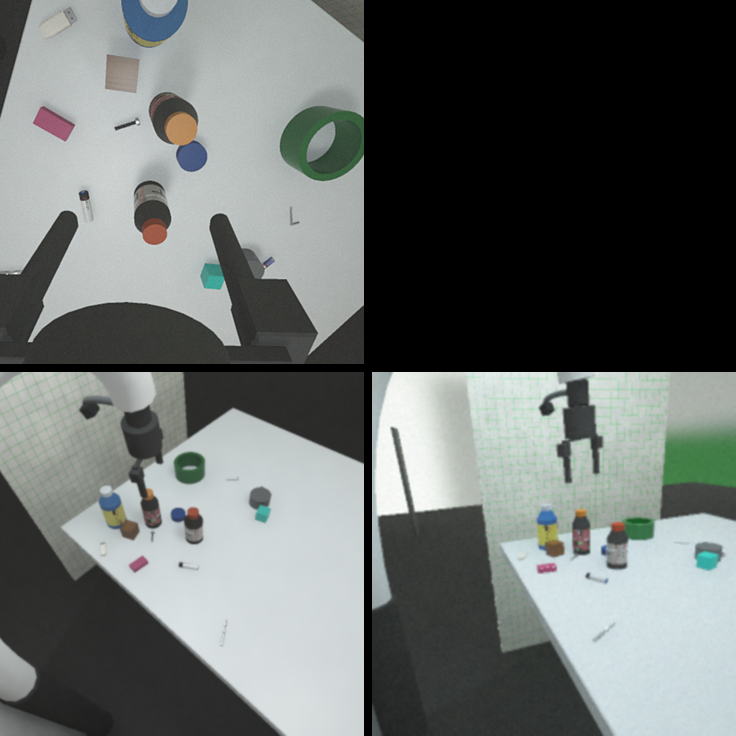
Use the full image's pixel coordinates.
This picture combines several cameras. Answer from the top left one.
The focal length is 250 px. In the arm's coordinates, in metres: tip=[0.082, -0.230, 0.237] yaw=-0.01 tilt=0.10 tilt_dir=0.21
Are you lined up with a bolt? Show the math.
Bolt: at (127, 124)
Spot straight below the gripper: (137, 141)
Gap right in the picture ≈ -0.013 m
Gap up in the picture ≈ 0.026 m
Picture right, in the arm's axes = (cos(yaw), sin(yaw)) = (cos(-0.01), sin(-0.01)) = (1.000, -0.010)
Picture up, in the arm's axes = (-sin(yaw), cos(yaw)) = (0.010, 1.000)
Move = gap right × picture right + gap up × picture up = -0.013 × (1.000, -0.010) + 0.026 × (0.010, 1.000) = (-0.013, 0.026) m
New position = tip + move = (0.082, -0.230) + (-0.013, 0.026) = (0.069, -0.204) m
Length of the move = √((-0.013)² + 0.026²) = 0.029 m
Lined up (within 0.02 m)? 0.029 ≥ 0.02, so no
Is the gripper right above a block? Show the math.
Block: at (121, 73)
Spot straight below the gripper: (137, 141)
Gap right in the picture ≈ -0.017 m
Gap up in the picture ≈ 0.090 m
Picture right, in the arm's axes = (cos(yaw), sin(yaw)) = (cos(-0.01), sin(-0.01)) = (1.000, -0.010)
Picture up, in the arm's axes = (-sin(yaw), cos(yaw)) = (0.010, 1.000)
Move = gap right × picture right + gap up × picture up = -0.017 × (1.000, -0.010) + 0.090 × (0.010, 1.000) = (-0.016, 0.090) m
New position = tip + move = (0.082, -0.230) + (-0.016, 0.090) = (0.066, -0.140) m
Length of the move = √((-0.016)² + 0.090²) = 0.091 m
Lined up (within 0.02 m)? 0.091 ≥ 0.02, so no
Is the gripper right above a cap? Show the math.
Cap: at (191, 156)
Spot straight below the gripper: (137, 141)
Gap right in the picture ≈ 0.076 m
Gap up in the picture ≈ -0.017 m
Picture right, in the arm's axes = (cos(yaw), sin(yaw)) = (cos(-0.01), sin(-0.01)) = (1.000, -0.010)
Picture up, in the arm's axes = (-sin(yaw), cos(yaw)) = (0.010, 1.000)
Move = gap right × picture right + gap up × picture up = 0.076 × (1.000, -0.010) + (-0.017) × (0.010, 1.000) = (0.076, -0.018) m
New position = tip + move = (0.082, -0.230) + (0.076, -0.018) = (0.158, -0.248) m
Length of the move = √(0.076² + (-0.018)²) = 0.078 m
Lined up (within 0.02 m)? 0.078 ≥ 0.02, so no
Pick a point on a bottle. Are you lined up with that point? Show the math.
Bottle: at (174, 118)
Spot straight below the gripper: (137, 141)
Gap right in the picture ≈ 0.032 m
Gap up in the picture ≈ 0.053 m
Picture right, in the arm's axes = (cos(yaw), sin(yaw)) = (cos(-0.01), sin(-0.01)) = (1.000, -0.010)
Picture up, in the arm's axes = (-sin(yaw), cos(yaw)) = (0.010, 1.000)
Move = gap right × picture right + gap up × picture up = 0.032 × (1.000, -0.010) + 0.053 × (0.010, 1.000) = (0.033, 0.053) m
New position = tip + move = (0.082, -0.230) + (0.033, 0.053) = (0.115, -0.177) m
Length of the move = √(0.033² + 0.053²) = 0.062 m
Lined up (within 0.02 m)? 0.062 ≥ 0.02, so no
